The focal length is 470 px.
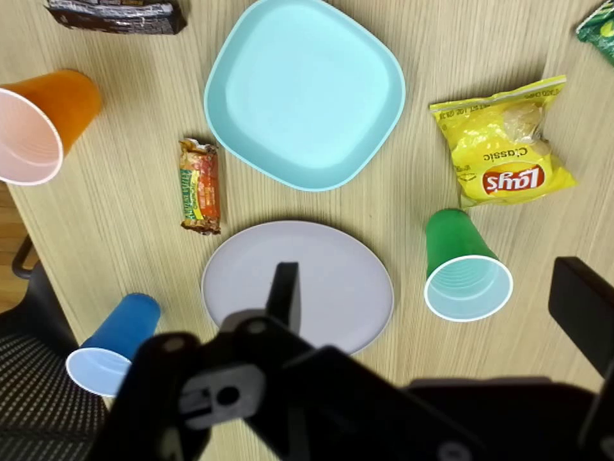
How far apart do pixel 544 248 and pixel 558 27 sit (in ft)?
0.879

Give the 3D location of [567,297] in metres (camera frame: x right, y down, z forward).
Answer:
(0.083, 0.021, 0.144)

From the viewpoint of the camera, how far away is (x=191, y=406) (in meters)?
0.106

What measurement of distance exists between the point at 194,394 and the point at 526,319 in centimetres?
64.6

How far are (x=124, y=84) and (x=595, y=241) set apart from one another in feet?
1.925

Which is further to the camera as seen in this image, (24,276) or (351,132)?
(24,276)

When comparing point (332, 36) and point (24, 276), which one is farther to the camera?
point (24, 276)

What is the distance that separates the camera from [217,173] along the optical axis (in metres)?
0.555

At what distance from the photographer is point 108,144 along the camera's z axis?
0.559 m

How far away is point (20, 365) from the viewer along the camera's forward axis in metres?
1.029

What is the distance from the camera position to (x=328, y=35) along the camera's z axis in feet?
1.534

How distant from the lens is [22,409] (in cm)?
98.6

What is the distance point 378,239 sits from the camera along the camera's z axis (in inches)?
23.44

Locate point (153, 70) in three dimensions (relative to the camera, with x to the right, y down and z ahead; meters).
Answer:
(-0.160, -0.169, 0.505)

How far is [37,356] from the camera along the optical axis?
3.473 feet

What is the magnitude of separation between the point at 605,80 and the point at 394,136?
22.1 centimetres

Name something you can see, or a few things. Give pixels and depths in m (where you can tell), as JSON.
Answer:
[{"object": "yellow chips bag", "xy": [503, 147], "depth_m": 0.466}, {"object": "light-blue square dish", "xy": [308, 96], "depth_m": 0.504}, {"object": "orange-red wrapped bar", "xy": [201, 187], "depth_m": 0.549}, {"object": "dark brown wrapped bar", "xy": [119, 15]}, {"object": "flat grey plate", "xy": [334, 276], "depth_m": 0.634}, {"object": "green cup", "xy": [452, 237], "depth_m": 0.515}]

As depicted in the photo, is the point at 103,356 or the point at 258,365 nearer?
the point at 258,365
